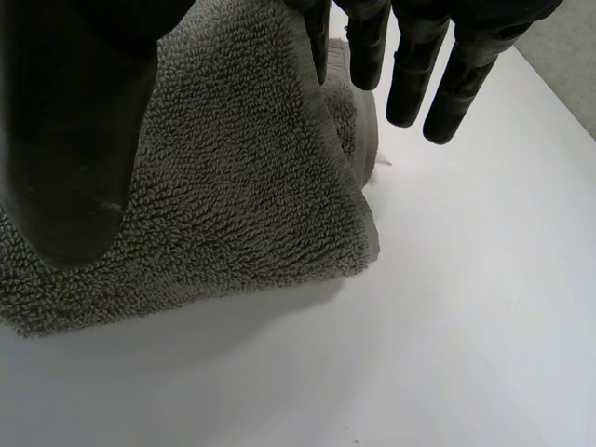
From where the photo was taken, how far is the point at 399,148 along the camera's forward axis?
0.29 metres

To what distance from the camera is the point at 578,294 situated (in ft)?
1.05

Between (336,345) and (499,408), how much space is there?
0.12m

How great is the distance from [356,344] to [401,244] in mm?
81

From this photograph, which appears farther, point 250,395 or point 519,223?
point 519,223

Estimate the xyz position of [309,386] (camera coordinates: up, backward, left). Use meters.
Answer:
(-0.078, -0.172, -0.007)

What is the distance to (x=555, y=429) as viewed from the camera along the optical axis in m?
0.23

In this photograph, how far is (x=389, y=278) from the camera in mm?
226

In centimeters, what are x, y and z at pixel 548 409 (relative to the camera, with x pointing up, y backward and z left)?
(-12.5, -24.0, -16.7)

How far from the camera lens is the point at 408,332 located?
213 mm

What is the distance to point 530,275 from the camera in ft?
0.98

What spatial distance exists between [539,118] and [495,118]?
125mm

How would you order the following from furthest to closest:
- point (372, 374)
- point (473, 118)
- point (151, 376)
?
point (473, 118)
point (372, 374)
point (151, 376)

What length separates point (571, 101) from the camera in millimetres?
582

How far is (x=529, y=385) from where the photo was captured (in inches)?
9.52

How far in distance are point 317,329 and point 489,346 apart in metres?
0.13

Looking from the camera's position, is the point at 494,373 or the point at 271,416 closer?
the point at 271,416

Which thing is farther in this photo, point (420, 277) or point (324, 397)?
point (420, 277)

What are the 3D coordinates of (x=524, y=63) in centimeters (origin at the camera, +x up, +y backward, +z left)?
(24.8, -57.5, -36.4)

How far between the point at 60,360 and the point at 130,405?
0.102 ft

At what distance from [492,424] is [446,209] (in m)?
0.15

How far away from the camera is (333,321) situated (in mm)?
193

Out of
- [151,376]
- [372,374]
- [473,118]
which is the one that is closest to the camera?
[151,376]
